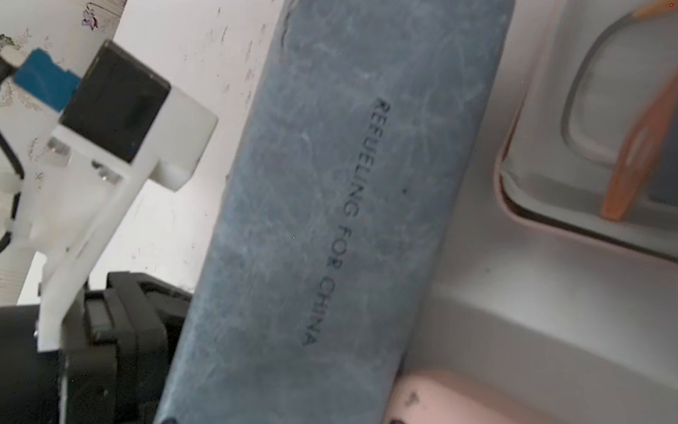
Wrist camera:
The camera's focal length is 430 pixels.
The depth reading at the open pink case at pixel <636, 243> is 14.2 cm.
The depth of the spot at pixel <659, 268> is 13.9 cm.
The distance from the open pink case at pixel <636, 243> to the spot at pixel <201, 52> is 28.4 cm.
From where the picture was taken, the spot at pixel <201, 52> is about 31.3 cm away.
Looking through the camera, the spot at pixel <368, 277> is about 12.8 cm away.
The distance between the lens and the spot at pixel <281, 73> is 11.1 cm.
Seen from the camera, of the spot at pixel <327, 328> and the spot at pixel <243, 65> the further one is the spot at pixel <243, 65>.
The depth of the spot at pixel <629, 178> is 14.2 cm.
